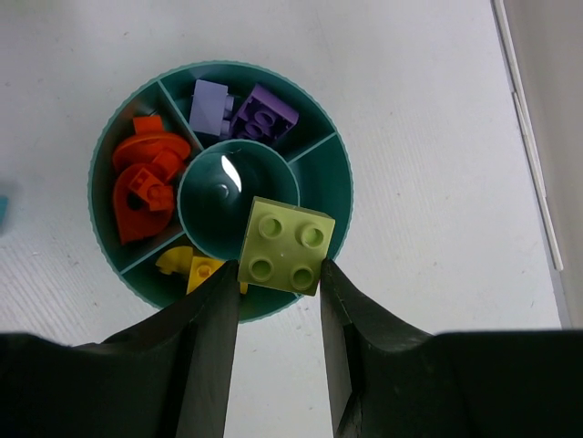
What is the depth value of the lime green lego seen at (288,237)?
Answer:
13.6 cm.
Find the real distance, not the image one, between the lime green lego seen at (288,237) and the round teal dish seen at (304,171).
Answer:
14.1 cm.
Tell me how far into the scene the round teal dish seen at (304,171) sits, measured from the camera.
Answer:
26.9 cm.
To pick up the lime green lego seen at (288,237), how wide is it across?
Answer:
3.1 cm.
